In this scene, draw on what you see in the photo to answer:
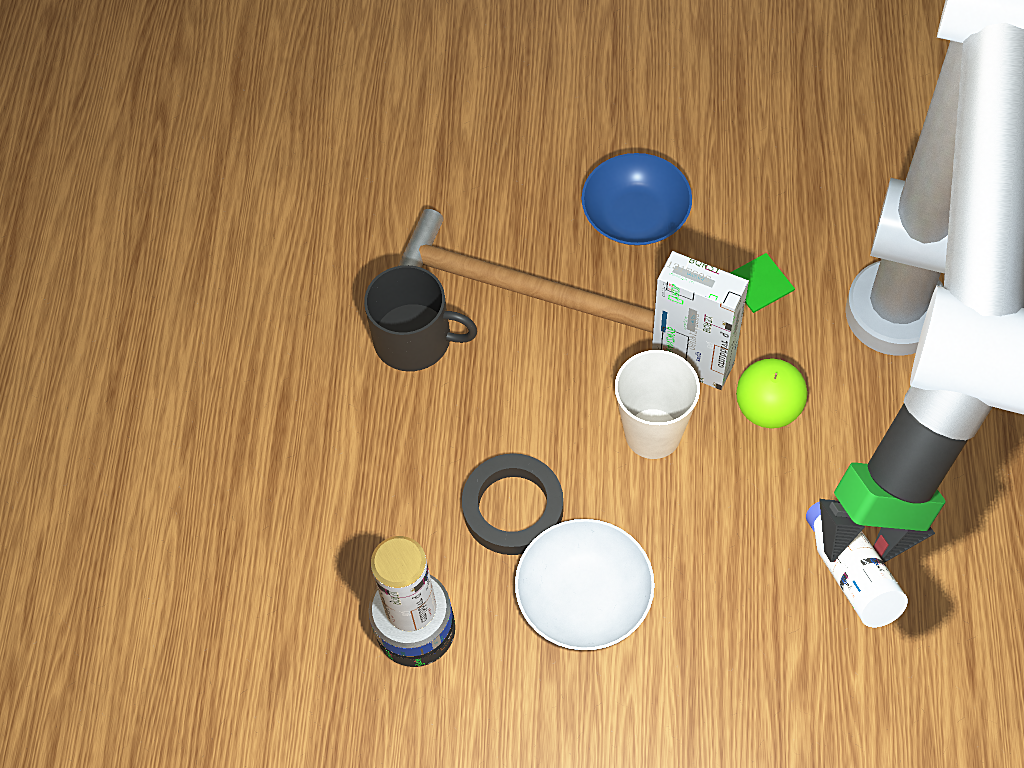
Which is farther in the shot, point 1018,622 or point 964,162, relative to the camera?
point 1018,622

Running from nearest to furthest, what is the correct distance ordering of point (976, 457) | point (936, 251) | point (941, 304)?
point (941, 304)
point (936, 251)
point (976, 457)

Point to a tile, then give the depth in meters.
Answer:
[763,282], 1.904 meters

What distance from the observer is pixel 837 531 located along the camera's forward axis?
140.3 cm

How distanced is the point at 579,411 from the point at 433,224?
0.297 meters

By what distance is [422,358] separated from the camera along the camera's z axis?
1.849m

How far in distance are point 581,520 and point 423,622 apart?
0.213m

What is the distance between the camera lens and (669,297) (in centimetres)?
172.3

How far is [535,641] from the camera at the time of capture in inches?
67.45

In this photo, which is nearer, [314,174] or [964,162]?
[964,162]

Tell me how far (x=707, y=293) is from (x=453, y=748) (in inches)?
21.29

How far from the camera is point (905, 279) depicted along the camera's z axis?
5.758 feet

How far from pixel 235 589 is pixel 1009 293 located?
0.885 meters

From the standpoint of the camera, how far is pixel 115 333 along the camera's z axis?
1910 millimetres

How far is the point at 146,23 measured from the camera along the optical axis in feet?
6.987

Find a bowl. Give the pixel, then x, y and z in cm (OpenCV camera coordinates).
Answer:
(636,199), at (15.2, -22.5, 196.6)

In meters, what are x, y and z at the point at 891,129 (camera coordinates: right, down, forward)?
(0.472, -0.316, 2.005)

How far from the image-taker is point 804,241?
193.3 cm

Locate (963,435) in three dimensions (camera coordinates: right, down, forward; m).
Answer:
(0.377, 0.043, 1.348)
